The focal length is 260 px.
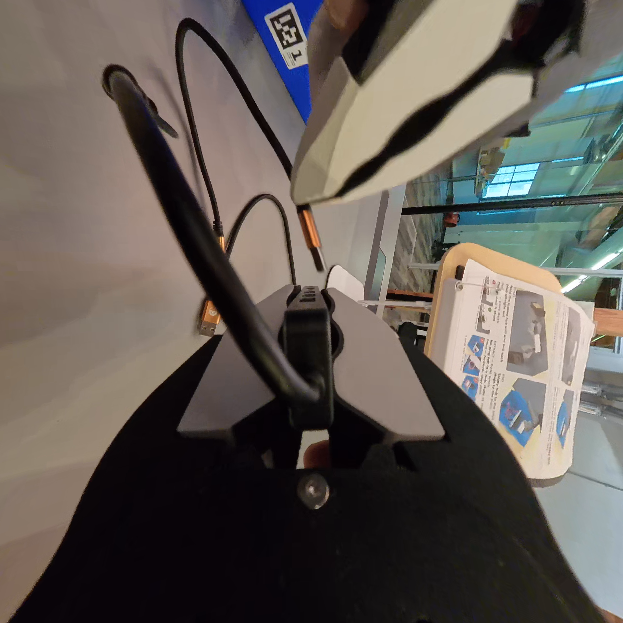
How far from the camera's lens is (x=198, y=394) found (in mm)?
72

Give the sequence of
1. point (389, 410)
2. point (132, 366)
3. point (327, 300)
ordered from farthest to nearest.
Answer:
point (132, 366) → point (327, 300) → point (389, 410)

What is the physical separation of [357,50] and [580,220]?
6.104m

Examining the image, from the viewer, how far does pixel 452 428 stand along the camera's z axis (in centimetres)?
6.5

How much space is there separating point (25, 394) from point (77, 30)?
18.9cm

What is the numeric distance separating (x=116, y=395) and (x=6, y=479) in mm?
56

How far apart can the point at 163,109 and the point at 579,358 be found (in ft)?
2.247

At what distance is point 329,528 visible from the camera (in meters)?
0.045

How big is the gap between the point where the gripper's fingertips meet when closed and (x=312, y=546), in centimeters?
11.2

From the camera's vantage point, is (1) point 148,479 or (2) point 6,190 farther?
(2) point 6,190

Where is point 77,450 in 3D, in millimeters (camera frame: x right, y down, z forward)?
(-141, 83, 157)

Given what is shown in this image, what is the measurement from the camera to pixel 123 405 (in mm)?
176

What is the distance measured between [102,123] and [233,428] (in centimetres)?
18.7

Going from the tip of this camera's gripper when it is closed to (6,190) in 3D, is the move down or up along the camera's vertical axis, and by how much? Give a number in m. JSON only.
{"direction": "up", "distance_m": 0.046}

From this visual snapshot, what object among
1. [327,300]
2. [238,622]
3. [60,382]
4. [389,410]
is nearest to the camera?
[238,622]

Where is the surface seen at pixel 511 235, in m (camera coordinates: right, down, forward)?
(3.657, -1.397, 4.779)

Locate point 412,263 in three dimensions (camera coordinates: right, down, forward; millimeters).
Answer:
(1719, -817, 4431)

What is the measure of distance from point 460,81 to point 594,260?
5.503 meters

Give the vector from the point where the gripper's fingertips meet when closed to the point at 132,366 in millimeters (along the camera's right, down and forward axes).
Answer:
(-123, 48, 35)

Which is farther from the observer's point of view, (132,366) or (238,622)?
(132,366)

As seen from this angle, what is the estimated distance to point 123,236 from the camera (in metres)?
0.163

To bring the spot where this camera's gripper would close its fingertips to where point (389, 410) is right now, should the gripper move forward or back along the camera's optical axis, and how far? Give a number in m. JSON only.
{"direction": "back", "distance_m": 0.075}

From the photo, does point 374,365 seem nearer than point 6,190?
Yes

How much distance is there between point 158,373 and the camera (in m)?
0.194

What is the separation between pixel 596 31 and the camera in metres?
0.077

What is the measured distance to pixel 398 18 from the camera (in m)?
0.063

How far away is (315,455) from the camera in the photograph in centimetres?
10.9
